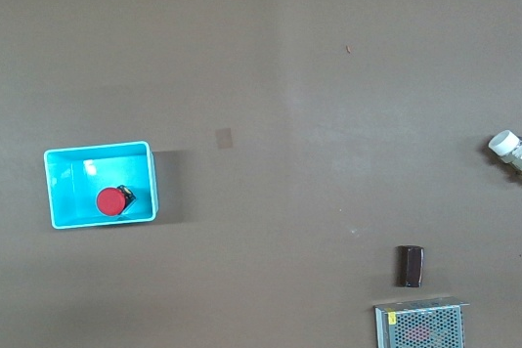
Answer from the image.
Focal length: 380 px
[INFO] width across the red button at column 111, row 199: 3.8 cm.
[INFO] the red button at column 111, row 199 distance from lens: 51.1 cm.
